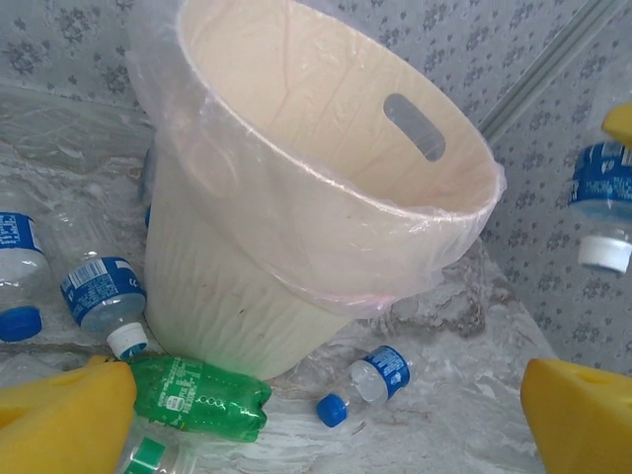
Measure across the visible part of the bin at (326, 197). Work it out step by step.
Actual size ≈ 27.6 cm
Edge pixels: (152, 193), (500, 167)
Apparent size = √((500 - 152)² + (193 - 167)²) = 349 px
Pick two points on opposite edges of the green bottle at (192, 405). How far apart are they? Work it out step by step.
Actual size ≈ 5.8 cm
Edge pixels: (187, 431), (201, 362)
Apparent size = √((201 - 187)² + (431 - 362)²) = 70 px
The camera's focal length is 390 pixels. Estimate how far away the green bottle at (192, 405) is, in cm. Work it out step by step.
Distance = focal length · actual size / apparent size = 390 · 5.8 / 70 = 32.3 cm
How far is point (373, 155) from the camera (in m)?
0.44
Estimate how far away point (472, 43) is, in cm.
73.4
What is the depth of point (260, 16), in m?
0.34
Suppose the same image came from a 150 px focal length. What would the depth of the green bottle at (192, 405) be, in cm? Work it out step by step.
Distance = focal length · actual size / apparent size = 150 · 5.8 / 70 = 12.4 cm
